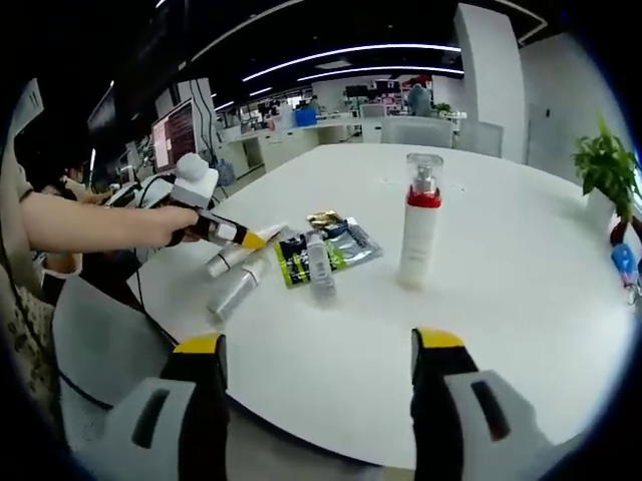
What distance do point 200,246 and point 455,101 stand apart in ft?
20.124

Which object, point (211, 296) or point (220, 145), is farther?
point (220, 145)

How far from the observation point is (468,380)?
0.049 metres

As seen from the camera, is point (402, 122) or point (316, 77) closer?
point (402, 122)

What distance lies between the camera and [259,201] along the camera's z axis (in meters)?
0.585

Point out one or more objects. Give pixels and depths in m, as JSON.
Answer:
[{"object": "tall pump bottle", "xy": [419, 232], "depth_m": 0.210}, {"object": "tube", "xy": [227, 262], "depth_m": 0.330}]

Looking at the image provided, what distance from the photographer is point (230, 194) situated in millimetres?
2976

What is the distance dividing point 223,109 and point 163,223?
5.803m

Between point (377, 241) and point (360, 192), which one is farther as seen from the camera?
point (360, 192)

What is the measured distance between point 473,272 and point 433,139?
1.039m

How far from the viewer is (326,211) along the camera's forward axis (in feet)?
1.526

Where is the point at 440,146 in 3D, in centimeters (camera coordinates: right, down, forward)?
(69.4, -52.9, 96.3)

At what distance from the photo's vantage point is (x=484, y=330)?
0.578 feet

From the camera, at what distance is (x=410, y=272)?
244 millimetres

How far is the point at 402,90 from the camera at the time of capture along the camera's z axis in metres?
3.571

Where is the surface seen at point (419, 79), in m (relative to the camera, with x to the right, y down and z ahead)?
(2.757, -4.368, 3.983)

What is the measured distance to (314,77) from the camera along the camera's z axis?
449.7 cm

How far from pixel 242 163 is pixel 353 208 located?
373.3 cm
